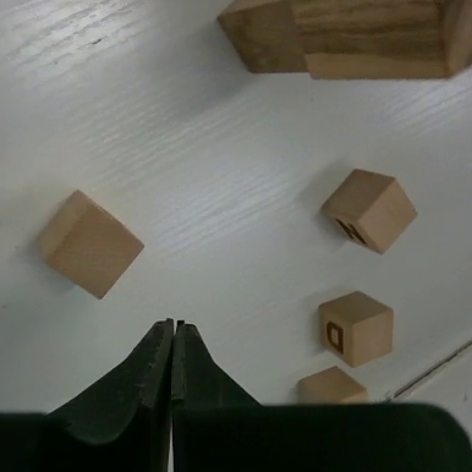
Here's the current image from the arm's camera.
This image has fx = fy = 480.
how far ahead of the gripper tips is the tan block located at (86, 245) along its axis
48 millimeters

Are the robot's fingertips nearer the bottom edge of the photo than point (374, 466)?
no

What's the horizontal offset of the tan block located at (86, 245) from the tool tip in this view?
left by 36 millimeters

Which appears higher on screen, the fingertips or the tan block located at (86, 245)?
the tan block located at (86, 245)

